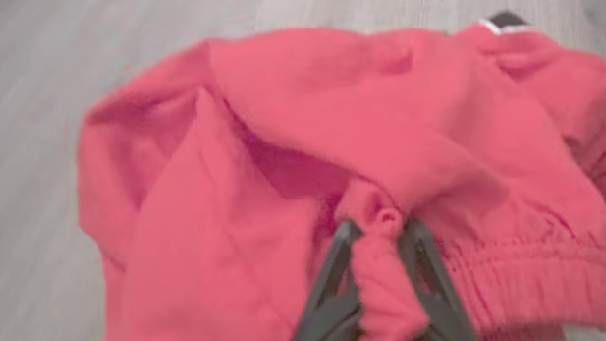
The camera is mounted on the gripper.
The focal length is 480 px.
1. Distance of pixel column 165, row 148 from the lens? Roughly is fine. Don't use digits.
Seventeen centimetres
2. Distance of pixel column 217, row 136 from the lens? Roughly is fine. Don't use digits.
Fifteen centimetres
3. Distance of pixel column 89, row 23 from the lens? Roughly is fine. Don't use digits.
One hundred twenty-two centimetres
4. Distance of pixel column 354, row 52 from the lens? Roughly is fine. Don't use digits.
Seventeen centimetres
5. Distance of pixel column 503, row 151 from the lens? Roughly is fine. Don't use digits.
Fourteen centimetres
